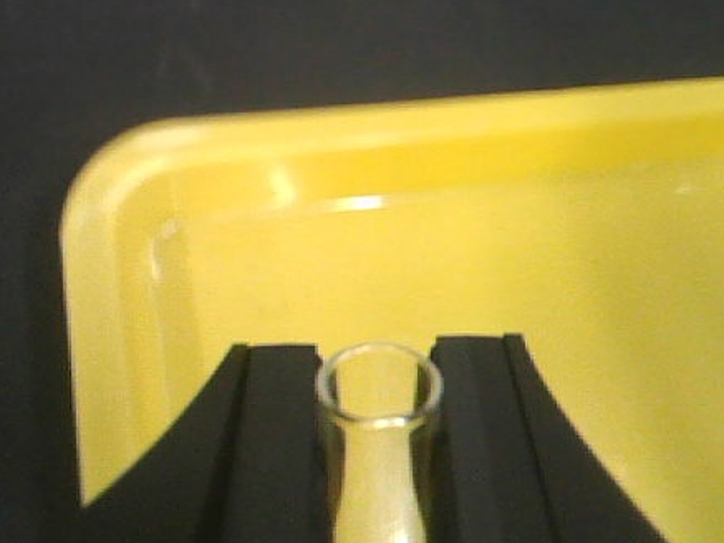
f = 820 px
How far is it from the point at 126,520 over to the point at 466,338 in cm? 4.9 cm
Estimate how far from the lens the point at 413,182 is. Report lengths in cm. 29.6 cm
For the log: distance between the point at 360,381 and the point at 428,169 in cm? 19.4 cm
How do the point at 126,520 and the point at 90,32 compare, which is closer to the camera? the point at 126,520
